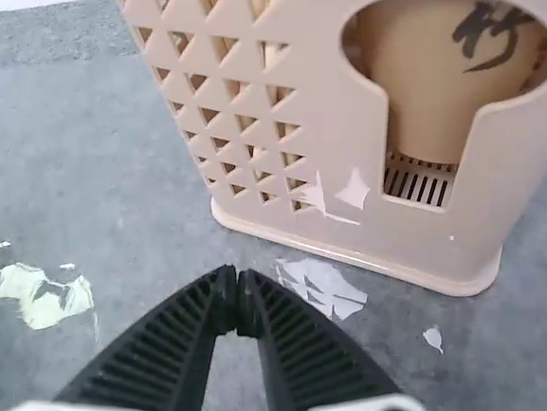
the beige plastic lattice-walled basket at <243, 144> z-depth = 17 cm
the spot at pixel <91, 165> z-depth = 27 cm
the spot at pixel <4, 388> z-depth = 19 cm
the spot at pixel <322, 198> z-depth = 17 cm
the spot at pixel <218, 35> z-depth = 13 cm
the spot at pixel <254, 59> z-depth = 13 cm
